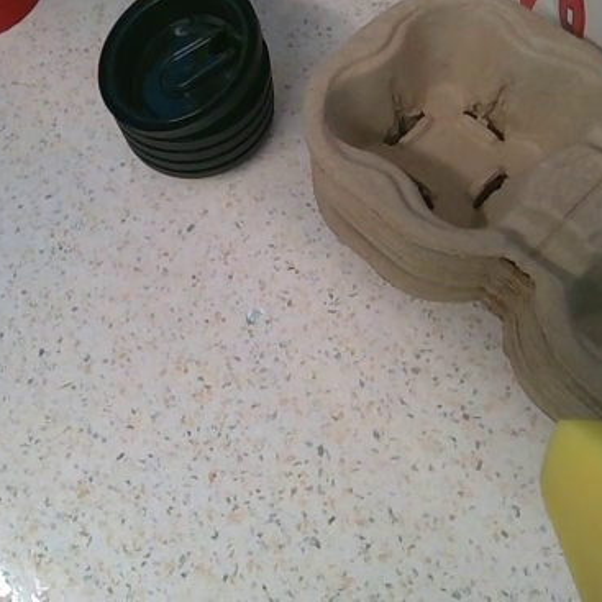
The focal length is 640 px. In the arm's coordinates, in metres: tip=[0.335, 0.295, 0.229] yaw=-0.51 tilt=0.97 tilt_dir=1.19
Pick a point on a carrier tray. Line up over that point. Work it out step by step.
Carrier tray: pixel (484, 177)
Spot straight below the gripper: (326, 527)
Offset right in the image: about 0.079 m
Offset up in the image: about 0.127 m
Image right, in the arm's axes = (cos(yaw), sin(yaw)) = (cos(-0.51), sin(-0.51)) = (0.873, -0.488)
Image up, in the arm's axes = (-sin(yaw), cos(yaw)) = (0.488, 0.873)
Move = offset right * image right + offset up * image up = 0.079 * (0.873, -0.488) + 0.127 * (0.488, 0.873) = (0.131, 0.072) m
Goal = tip + move = (0.335, 0.295) + (0.131, 0.072) = (0.466, 0.367) m
Length of the move = sqrt(0.131^2 + 0.072^2) = 0.149 m
Lined up before moving (within 0.02 m)? 0.149 >= 0.02, so no
